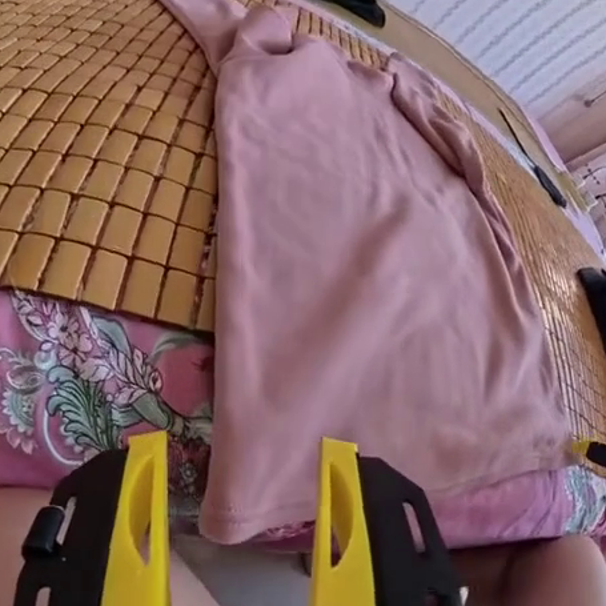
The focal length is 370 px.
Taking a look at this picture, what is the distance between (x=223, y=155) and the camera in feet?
0.913

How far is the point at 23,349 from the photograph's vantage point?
157 millimetres

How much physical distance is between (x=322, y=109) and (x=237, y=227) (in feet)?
0.753

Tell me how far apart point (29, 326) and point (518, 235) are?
68.6cm

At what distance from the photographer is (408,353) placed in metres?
0.283

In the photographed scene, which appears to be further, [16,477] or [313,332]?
[313,332]

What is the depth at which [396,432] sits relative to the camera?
0.800 feet

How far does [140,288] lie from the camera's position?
0.202 meters

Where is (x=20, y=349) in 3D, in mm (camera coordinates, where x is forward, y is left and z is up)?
(156, 142, -14)

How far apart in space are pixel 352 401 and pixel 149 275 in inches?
5.75

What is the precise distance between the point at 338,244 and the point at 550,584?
1.460 ft

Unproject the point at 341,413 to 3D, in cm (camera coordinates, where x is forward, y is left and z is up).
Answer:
(22.5, -2.5, -6.7)

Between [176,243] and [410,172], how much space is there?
0.308 metres

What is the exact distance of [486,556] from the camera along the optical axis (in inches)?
15.25

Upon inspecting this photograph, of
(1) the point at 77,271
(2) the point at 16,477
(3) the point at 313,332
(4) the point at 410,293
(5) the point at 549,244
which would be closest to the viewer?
(2) the point at 16,477

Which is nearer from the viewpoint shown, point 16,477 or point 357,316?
point 16,477

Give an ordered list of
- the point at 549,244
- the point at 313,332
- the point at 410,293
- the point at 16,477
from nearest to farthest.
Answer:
the point at 16,477
the point at 313,332
the point at 410,293
the point at 549,244

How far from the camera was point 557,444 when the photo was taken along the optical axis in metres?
0.375

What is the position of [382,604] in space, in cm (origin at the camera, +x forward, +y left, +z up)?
(5.7, -1.8, -5.7)

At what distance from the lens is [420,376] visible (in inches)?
11.04

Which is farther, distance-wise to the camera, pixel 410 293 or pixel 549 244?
pixel 549 244

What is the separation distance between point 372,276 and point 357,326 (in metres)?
0.054

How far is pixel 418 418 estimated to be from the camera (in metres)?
0.261
